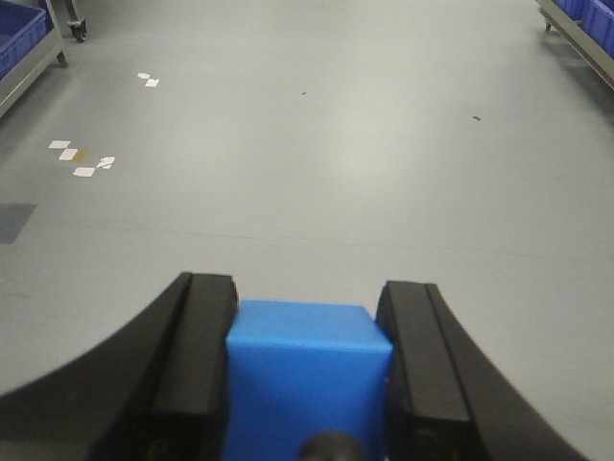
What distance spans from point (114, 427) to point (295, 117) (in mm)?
1889

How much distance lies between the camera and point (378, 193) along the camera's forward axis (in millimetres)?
1573

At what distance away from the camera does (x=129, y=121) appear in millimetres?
1867

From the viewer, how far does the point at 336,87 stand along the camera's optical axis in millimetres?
2093

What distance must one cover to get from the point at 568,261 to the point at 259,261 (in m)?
0.880

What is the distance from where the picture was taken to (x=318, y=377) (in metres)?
0.102

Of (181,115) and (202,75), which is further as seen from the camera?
(202,75)

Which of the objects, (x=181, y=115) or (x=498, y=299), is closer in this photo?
(x=498, y=299)

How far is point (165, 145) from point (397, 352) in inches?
69.00

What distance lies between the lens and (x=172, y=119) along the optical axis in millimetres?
1884

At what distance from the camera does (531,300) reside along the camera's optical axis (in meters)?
1.270

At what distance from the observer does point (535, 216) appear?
1504 millimetres

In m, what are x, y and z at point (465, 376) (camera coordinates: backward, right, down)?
(-0.086, 0.031, 0.030)

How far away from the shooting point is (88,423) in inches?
2.54

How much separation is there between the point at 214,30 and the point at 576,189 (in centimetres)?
186.6

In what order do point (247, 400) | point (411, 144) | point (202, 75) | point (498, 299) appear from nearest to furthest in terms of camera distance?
1. point (247, 400)
2. point (498, 299)
3. point (411, 144)
4. point (202, 75)

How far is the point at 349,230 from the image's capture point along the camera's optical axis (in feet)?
4.733

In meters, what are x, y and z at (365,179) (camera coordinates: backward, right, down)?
(-1.628, 0.236, -0.103)

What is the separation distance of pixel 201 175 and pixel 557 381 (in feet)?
3.870

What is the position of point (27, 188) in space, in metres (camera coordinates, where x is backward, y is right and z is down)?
(-1.559, -0.874, -0.066)

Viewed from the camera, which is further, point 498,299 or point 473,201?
point 473,201

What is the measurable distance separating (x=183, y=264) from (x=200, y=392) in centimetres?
129.0

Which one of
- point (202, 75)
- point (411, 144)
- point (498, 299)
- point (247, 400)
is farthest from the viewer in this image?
point (202, 75)
